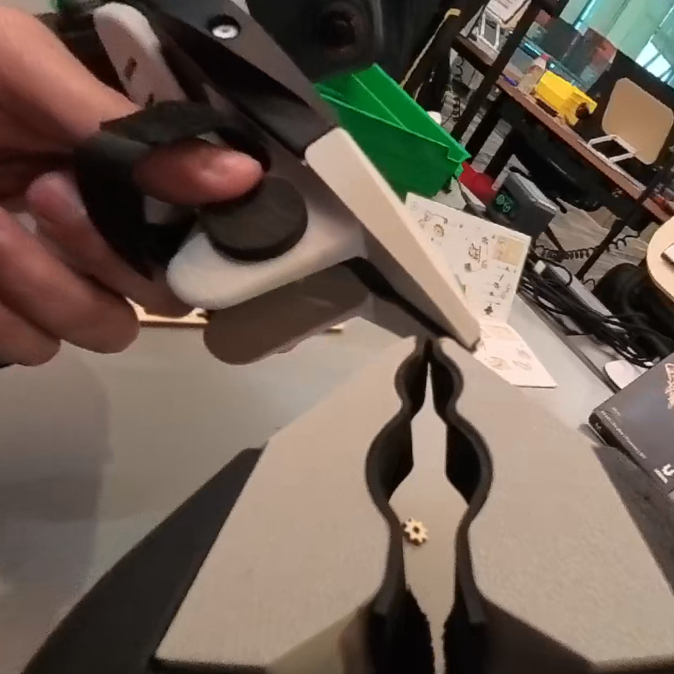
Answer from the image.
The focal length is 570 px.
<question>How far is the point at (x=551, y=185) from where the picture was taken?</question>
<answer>308.5cm</answer>
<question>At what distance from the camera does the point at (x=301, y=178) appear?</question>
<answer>15.7cm</answer>
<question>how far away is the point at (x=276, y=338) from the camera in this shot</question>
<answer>17.3cm</answer>
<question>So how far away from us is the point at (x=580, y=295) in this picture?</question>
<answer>70.5cm</answer>
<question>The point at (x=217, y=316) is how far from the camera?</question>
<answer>18.1cm</answer>
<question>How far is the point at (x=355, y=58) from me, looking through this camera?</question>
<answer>24.9cm</answer>
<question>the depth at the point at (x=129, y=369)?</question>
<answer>29.5cm</answer>
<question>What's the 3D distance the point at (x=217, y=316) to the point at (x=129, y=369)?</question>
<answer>13.2cm</answer>
